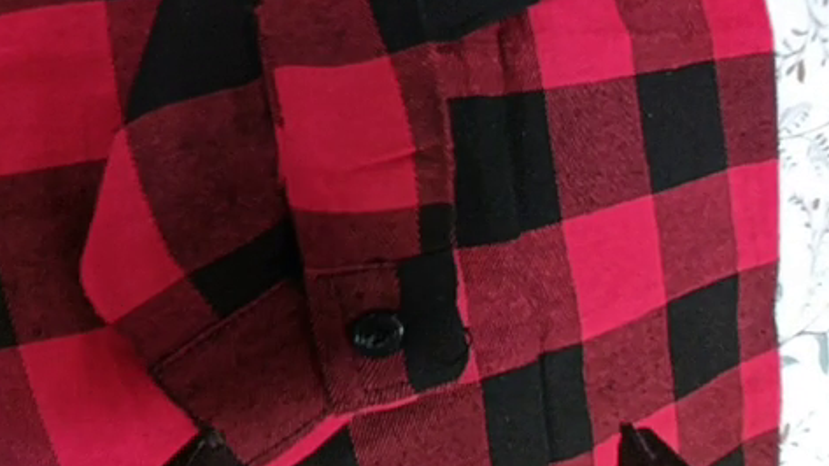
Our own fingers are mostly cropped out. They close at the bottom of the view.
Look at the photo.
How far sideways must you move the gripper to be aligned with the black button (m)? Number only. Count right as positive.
-0.011
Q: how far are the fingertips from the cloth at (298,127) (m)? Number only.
0.072
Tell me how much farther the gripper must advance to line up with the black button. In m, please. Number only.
0.038
